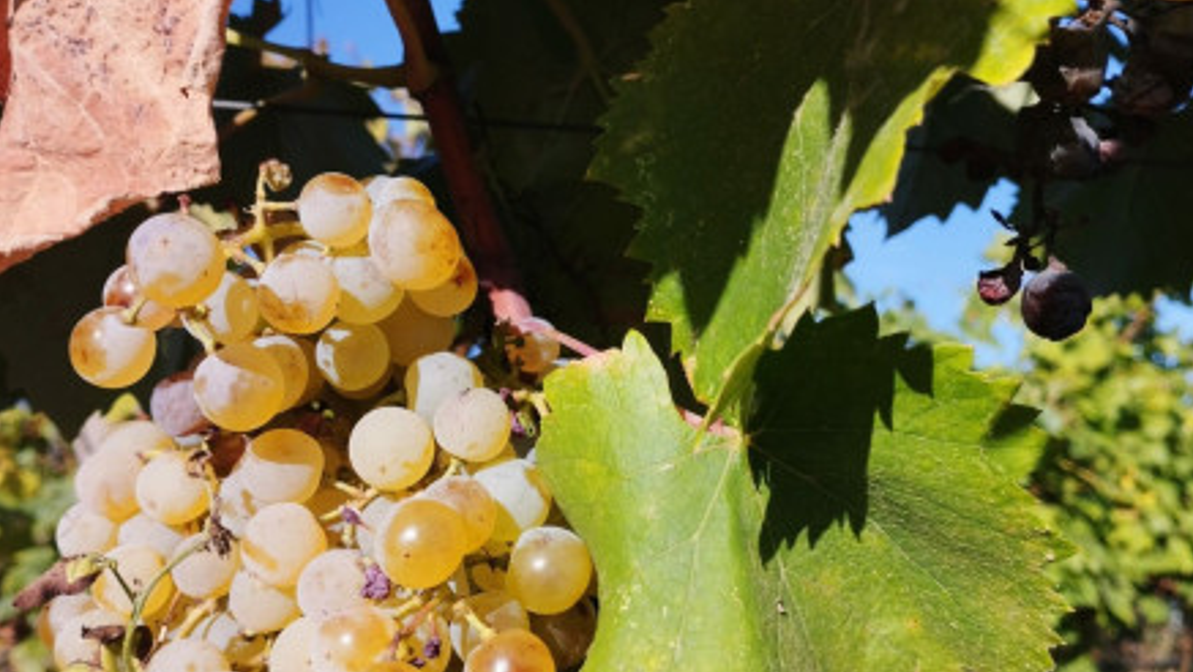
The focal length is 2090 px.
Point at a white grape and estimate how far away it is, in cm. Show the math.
Location: (176, 260)
Endpoints: (132, 233), (217, 285)
Size in pixels = √((217 - 132)² + (285 - 233)²) = 100 px
Real size ≈ 1.5 cm
Depth = focal length × real size / size in pixels = 2090 × 1.5 / 100 = 31.4 cm
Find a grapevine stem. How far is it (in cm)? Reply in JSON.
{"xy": [449, 127], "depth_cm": 38.2}
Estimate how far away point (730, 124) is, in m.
0.326
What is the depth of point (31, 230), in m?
0.323
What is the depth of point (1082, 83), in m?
0.342
